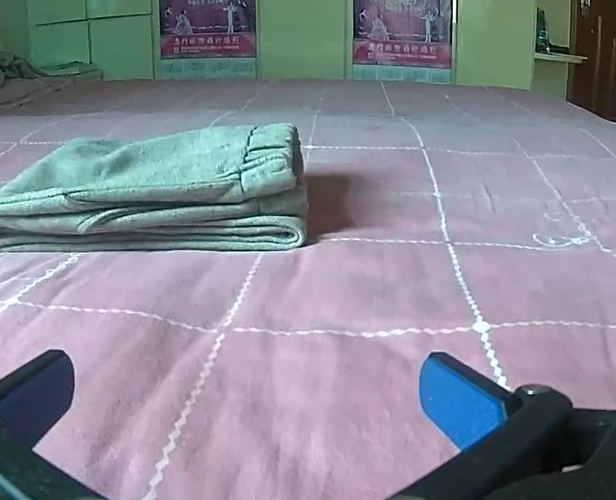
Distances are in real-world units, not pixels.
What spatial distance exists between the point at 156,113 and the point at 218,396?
35.62 inches

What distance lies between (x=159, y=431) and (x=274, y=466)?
6.6 centimetres

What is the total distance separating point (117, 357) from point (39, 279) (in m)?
0.161

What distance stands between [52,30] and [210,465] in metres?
2.378

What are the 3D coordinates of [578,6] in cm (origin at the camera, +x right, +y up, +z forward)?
(144.0, 121.5, 233.7)

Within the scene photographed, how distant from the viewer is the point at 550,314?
1.198 ft

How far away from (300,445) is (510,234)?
13.48 inches

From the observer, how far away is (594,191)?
0.613 metres

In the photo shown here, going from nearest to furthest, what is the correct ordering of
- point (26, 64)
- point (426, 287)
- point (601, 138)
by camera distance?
point (426, 287)
point (601, 138)
point (26, 64)

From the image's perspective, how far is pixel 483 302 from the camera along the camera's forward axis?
388mm

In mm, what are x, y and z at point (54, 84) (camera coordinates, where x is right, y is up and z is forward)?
(-829, 545, 1579)

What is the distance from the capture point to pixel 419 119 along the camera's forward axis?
0.955m

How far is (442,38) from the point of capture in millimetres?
2089

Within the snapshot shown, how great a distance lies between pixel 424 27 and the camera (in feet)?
6.802

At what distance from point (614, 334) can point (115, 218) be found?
449 mm

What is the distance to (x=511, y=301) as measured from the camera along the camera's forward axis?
384 millimetres

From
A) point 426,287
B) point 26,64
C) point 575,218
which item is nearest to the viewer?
point 426,287

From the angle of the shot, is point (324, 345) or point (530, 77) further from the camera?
point (530, 77)

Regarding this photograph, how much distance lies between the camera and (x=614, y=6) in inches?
91.09

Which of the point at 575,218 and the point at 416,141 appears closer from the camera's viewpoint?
the point at 575,218

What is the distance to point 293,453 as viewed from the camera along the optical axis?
258 mm

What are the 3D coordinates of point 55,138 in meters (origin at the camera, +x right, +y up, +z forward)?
(-0.465, 0.206, 0.909)

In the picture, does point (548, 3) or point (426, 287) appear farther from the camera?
point (548, 3)
